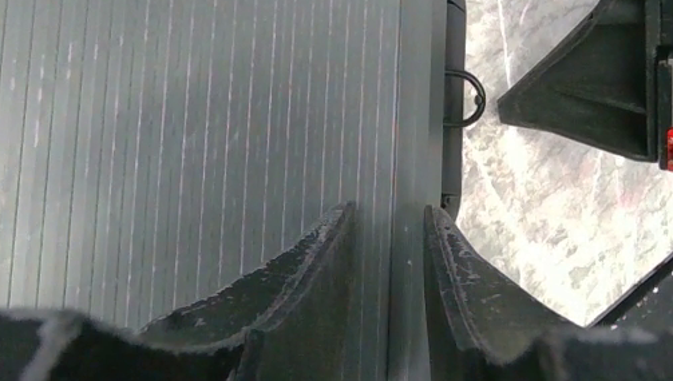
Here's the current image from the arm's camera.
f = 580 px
Comparing how far pixel x=305, y=372 and pixel x=297, y=178 are from the camera, the farther is pixel x=297, y=178.
From the lens, pixel x=257, y=8 is about 14.5 centimeters away.
Pixel x=158, y=106 is at a depth of 13.7 centimeters.
Looking through the camera, pixel x=301, y=298 is about 8.9 centimeters away.
